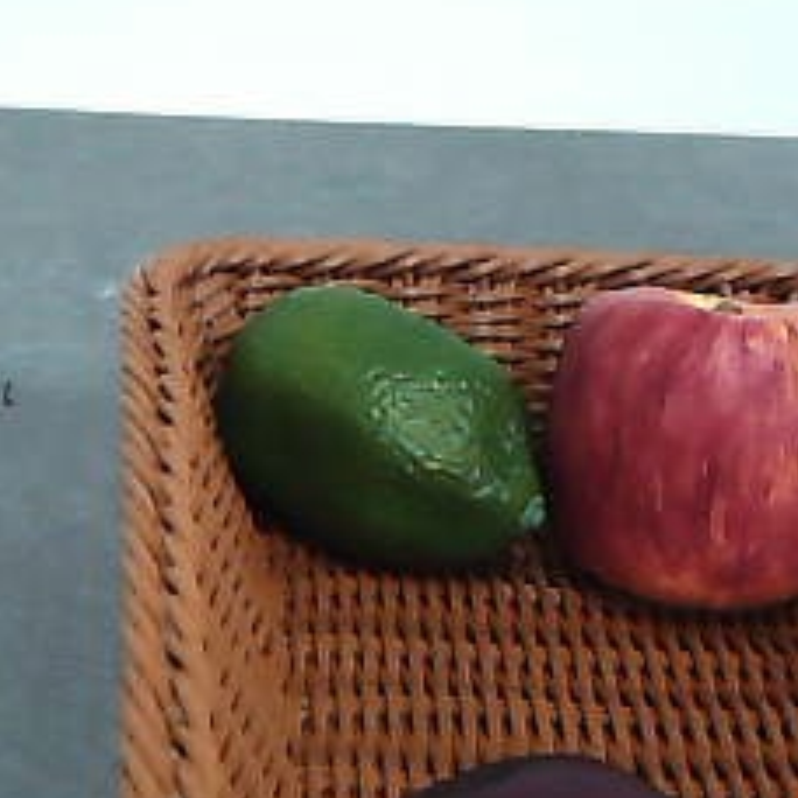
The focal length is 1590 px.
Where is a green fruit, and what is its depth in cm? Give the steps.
Location: (379, 435)
Edges: (230, 367), (545, 510)
Apparent size = sqrt((545 - 230)^2 + (510 - 367)^2) = 346 px
Physical size ≈ 8.0 cm
Distance = focal length * physical size / apparent size = 1590 * 8.0 / 346 = 36.8 cm
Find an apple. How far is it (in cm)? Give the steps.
Location: (712, 425)
Edges: (697, 608), (726, 297)
Apparent size = sqrt((726 - 697)^2 + (608 - 297)^2) = 312 px
Physical size ≈ 6.7 cm
Distance = focal length * physical size / apparent size = 1590 * 6.7 / 312 = 34.1 cm
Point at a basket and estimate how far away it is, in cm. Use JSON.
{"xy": [299, 687], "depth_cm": 33.7}
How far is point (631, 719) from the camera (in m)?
0.334
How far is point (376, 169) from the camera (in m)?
0.670
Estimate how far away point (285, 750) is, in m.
0.309
